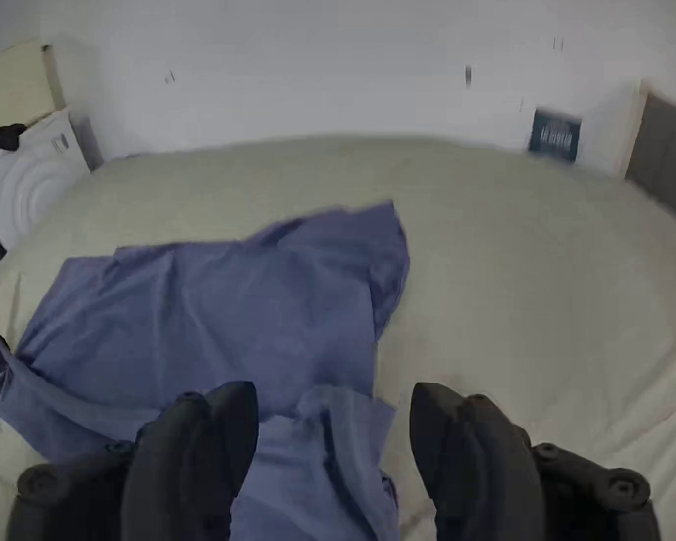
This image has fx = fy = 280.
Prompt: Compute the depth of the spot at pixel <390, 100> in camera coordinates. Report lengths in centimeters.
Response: about 68.1 cm

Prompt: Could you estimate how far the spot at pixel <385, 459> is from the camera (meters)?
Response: about 0.183 m

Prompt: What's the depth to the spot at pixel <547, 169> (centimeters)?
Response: about 53.2 cm

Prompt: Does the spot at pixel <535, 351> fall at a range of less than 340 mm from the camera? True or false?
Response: true

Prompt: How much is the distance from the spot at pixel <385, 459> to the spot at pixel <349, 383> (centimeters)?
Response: about 6.9 cm

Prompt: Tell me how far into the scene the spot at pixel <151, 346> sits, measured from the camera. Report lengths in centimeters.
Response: about 25.3 cm

